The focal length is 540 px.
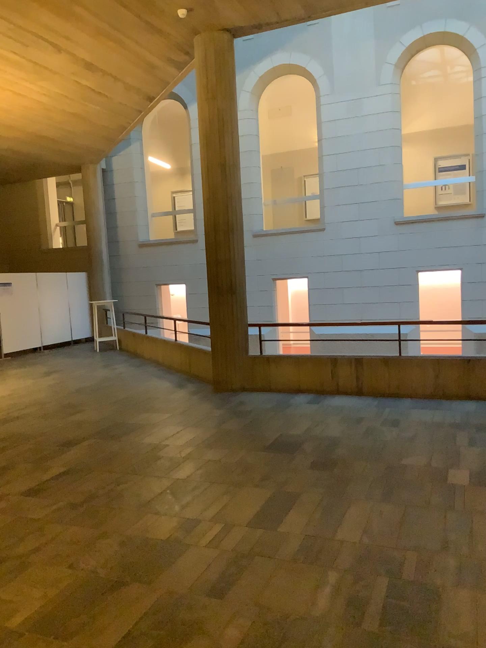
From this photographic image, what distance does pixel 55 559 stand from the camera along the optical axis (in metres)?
3.06

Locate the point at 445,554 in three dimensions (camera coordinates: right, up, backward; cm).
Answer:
(110, -129, -291)

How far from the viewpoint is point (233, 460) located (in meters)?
4.53

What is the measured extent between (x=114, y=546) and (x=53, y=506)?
0.83 metres

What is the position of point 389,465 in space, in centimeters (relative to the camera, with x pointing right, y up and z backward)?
(115, -116, -418)

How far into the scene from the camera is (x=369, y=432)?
4.99 m

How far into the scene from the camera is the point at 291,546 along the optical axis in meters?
3.08

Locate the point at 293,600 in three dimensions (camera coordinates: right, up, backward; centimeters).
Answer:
(25, -135, -257)

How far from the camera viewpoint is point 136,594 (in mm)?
2670

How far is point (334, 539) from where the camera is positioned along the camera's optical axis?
3.13 m

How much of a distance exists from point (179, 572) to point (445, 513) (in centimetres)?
168

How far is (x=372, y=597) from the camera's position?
2559 millimetres

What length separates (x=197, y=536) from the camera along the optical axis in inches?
128

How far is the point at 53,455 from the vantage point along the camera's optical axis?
188 inches
